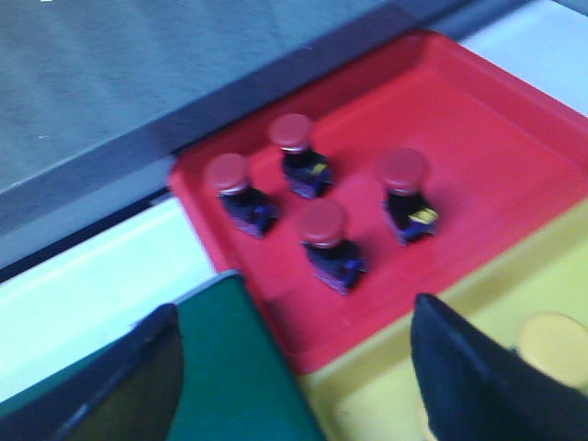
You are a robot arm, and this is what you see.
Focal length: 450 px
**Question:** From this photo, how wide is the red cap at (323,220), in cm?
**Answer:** 3.2 centimeters.

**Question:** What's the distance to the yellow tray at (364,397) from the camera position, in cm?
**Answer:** 31.0 centimeters.

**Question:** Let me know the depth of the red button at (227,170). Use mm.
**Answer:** 361 millimeters.

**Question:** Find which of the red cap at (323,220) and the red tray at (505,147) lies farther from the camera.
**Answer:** The red tray.

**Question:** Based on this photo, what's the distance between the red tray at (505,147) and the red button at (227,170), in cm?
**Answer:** 25.0 centimeters.

